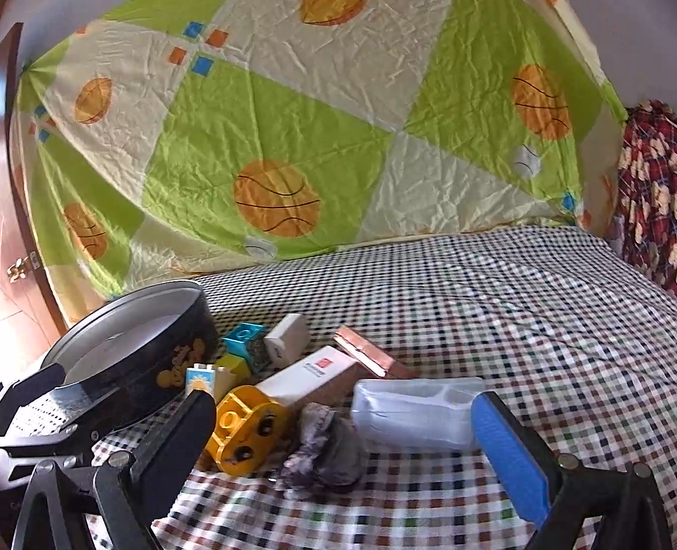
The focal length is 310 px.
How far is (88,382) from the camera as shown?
0.21 m

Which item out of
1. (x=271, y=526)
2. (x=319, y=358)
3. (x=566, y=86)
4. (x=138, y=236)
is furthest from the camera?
(x=138, y=236)

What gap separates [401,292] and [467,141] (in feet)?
1.07

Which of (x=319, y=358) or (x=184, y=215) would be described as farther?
(x=184, y=215)

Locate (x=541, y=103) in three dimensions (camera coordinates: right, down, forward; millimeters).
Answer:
(387, -345, 438)

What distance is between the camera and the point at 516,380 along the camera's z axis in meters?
0.21

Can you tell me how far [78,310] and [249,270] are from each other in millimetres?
591

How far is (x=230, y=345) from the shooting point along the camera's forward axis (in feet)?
0.94

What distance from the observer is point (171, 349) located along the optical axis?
0.28 metres

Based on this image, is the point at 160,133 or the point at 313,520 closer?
the point at 313,520

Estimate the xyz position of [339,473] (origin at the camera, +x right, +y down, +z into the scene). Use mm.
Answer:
(0, 114, 153)

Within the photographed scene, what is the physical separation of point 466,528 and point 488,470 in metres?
0.04

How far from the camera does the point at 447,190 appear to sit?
1.761ft

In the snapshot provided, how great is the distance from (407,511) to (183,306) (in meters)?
0.43

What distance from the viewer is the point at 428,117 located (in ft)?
1.60

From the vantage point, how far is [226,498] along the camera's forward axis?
158mm

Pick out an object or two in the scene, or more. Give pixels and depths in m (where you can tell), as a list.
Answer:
- crumpled dark wrapper (326, 448): 0.161 m
- clear plastic case (415, 413)
- yellow toy car (245, 425): 0.175 m

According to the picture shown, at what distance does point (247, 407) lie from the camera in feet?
0.61
